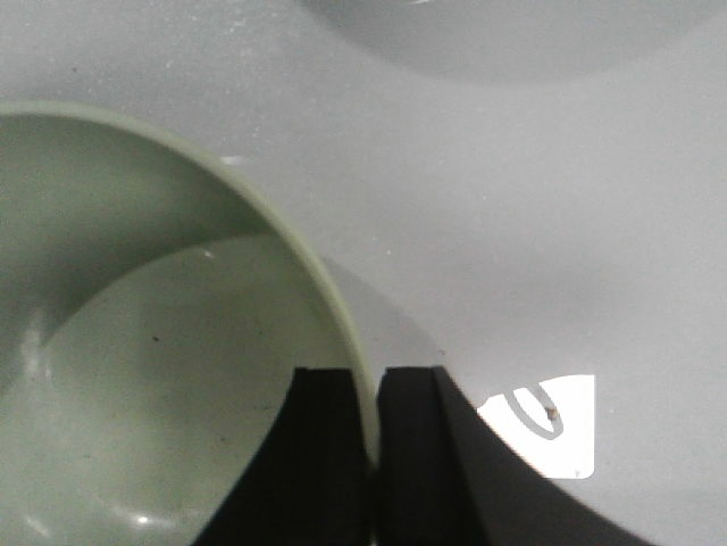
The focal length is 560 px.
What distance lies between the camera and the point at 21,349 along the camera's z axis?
6.37 inches

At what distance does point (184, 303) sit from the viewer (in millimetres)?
162

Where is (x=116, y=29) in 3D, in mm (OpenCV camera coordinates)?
(-71, -67, 165)

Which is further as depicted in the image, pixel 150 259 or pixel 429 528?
pixel 150 259

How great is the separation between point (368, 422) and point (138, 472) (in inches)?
3.90

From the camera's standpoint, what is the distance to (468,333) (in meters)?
0.161

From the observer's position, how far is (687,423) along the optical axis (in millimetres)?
157

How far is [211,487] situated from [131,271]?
0.218 feet

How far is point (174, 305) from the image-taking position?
162 millimetres

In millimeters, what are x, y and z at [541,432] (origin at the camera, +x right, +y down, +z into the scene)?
(52, 49, 161)

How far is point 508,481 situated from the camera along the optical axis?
7.7 centimetres

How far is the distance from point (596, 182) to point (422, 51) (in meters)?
0.060

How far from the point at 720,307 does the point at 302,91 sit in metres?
0.130

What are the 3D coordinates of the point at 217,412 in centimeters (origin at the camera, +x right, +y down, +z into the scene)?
(-4.1, 4.4, 16.2)

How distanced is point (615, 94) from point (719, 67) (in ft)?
0.090

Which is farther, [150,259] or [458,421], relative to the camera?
[150,259]

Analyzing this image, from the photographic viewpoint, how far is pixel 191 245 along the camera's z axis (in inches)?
6.28

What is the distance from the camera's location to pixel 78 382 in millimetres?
164

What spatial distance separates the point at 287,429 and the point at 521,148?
10.4 cm

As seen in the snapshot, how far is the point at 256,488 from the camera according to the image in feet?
0.261
